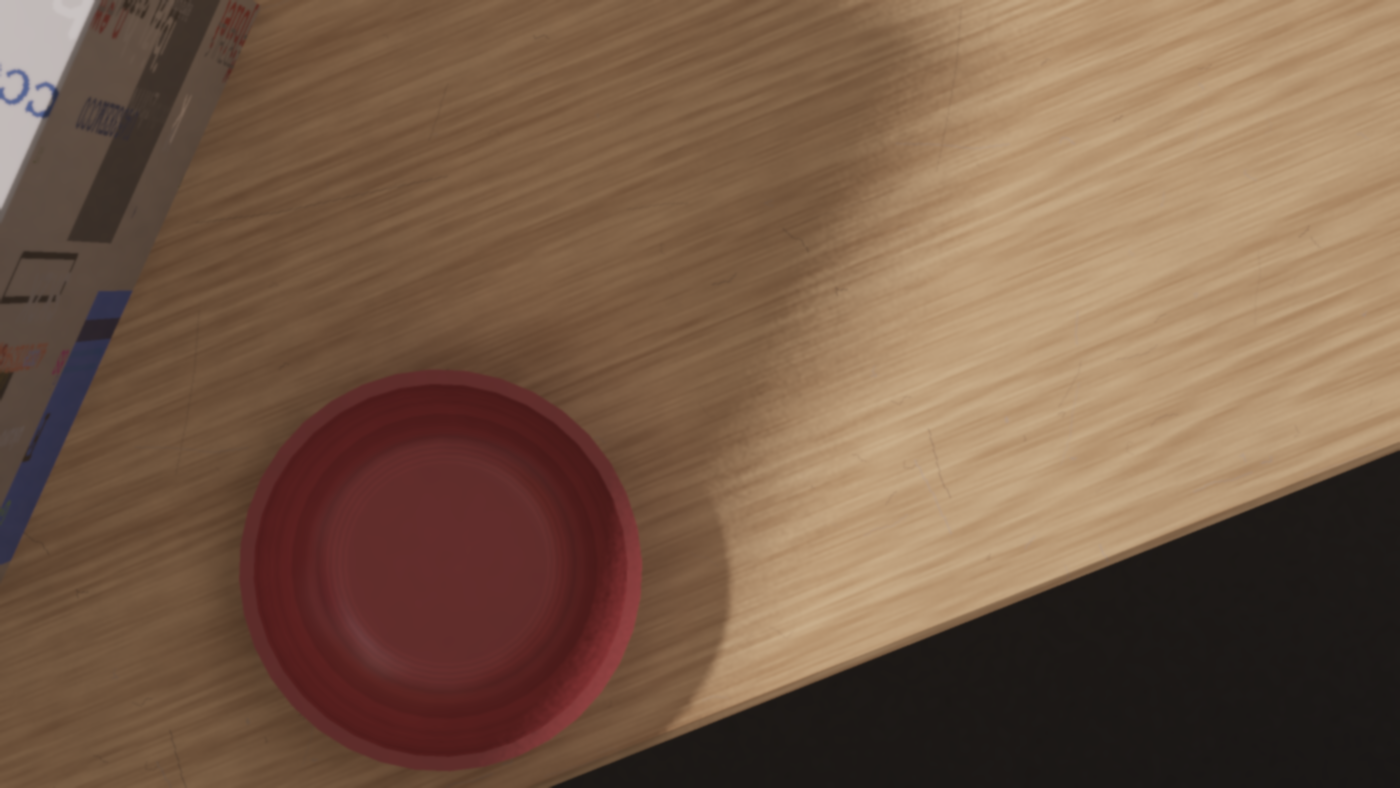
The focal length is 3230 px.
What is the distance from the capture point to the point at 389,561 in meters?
0.68

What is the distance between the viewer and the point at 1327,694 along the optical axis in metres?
1.30

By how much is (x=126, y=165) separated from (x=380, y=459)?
0.317 ft

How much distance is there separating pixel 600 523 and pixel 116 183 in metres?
0.13

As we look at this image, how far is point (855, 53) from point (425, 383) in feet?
0.38

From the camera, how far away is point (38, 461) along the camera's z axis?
0.66 m

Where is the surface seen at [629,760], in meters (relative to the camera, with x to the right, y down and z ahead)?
(-0.028, 0.148, 1.301)

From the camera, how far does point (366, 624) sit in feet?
2.24

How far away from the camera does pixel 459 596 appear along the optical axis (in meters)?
0.68

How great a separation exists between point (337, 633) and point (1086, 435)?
6.45 inches

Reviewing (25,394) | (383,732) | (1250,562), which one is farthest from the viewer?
(1250,562)

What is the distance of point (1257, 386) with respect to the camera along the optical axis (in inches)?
26.93

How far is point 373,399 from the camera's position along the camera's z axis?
664 millimetres

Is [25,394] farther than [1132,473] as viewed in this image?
No

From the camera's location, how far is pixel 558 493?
678 mm

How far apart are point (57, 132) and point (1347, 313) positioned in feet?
0.93

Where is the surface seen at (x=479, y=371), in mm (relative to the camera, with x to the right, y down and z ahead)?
(-47, -5, 684)

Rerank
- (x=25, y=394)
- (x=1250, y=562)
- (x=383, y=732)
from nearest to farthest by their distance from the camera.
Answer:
(x=25, y=394)
(x=383, y=732)
(x=1250, y=562)

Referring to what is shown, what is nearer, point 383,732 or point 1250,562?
point 383,732

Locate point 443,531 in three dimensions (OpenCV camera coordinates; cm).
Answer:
(-5.4, 2.9, 68.1)

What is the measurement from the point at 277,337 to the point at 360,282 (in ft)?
0.07

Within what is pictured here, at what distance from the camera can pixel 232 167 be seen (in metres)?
0.68
